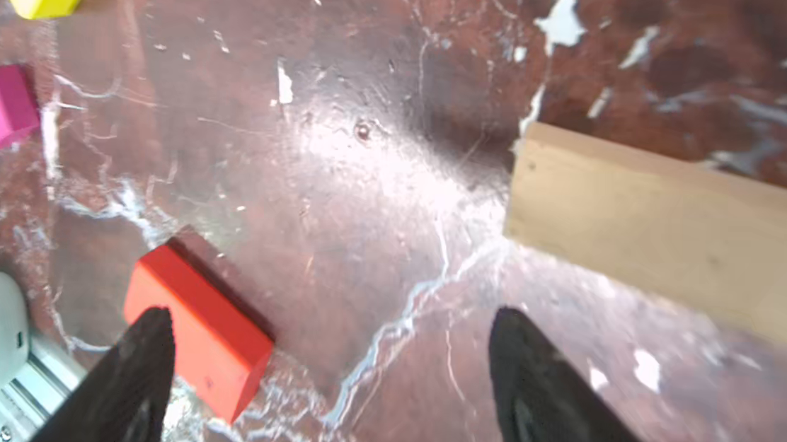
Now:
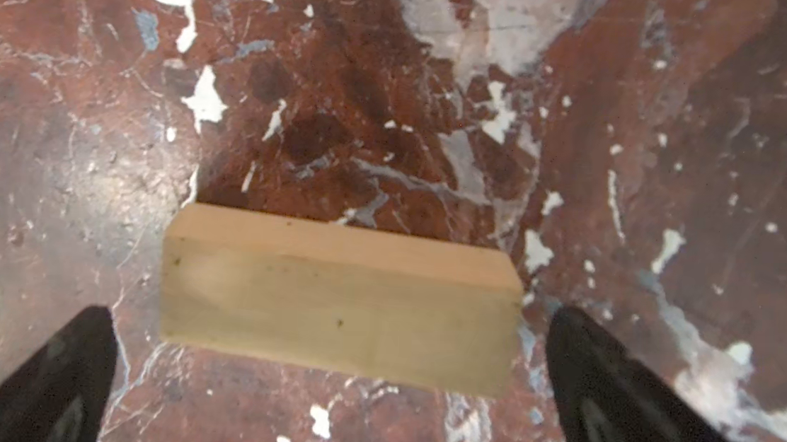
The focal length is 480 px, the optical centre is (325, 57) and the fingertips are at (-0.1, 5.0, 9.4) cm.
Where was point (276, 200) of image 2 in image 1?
[628, 131]
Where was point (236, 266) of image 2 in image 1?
[597, 183]
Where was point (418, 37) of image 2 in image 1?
out of view
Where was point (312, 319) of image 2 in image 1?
[680, 250]
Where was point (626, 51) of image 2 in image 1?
out of view
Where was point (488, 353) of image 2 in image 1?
out of view
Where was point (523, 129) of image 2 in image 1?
out of view
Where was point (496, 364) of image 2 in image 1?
out of view
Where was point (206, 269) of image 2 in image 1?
[563, 180]
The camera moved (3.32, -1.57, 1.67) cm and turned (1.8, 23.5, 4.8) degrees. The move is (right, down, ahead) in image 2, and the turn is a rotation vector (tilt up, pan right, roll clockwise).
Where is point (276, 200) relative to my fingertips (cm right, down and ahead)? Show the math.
Match in image 1: (628, 131)
Lens distortion: small
Corrected for the turn = (628, 131) rotated by (-1.8, -23.5, -4.8) degrees = (405, 120)
Parallax in x = 405 - 276 = 129 px
Pixels from centre = 405 - 325 = 80 px
Depth = (focal length × move right - pixels from centre × move ahead) / parallax = (480 × 3.32 - 80 × 1.67) / 129 = (1593.6 - 133.6) / 129 = 1460 / 129 = 11.3 cm
Right of the camera ≈ -1.2 cm
Down from the camera ≈ 3.2 cm
Offset = (right, down, depth) - fingertips = (-1.2, 3.2, 11.3) - (-0.1, 5.0, 9.4) = (-1.1, -1.8, 1.9) cm
Would the fingertips close on that exact spot? no
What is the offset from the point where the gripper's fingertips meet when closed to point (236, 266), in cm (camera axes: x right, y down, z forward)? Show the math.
Match in image 1: (597, 183)
Lens distortion: small
Corrected for the turn = (597, 183) rotated by (-1.8, -23.5, -4.8) degrees = (386, 169)
Parallax in x = 386 - 236 = 150 px
Pixels from centre = 386 - 325 = 61 px
Depth = (focal length × move right - pixels from centre × move ahead) / parallax = (480 × 3.32 - 61 × 1.67) / 150 = (1593.6 - 101.87) / 150 = 1491.73 / 150 = 9.9 cm
Right of the camera ≈ -1.8 cm
Down from the camera ≈ 4.0 cm
Offset = (right, down, depth) - fingertips = (-1.8, 4.0, 9.9) - (-0.1, 5.0, 9.4) = (-1.7, -1.0, 0.5) cm
Would the fingertips close on that exact spot? maybe
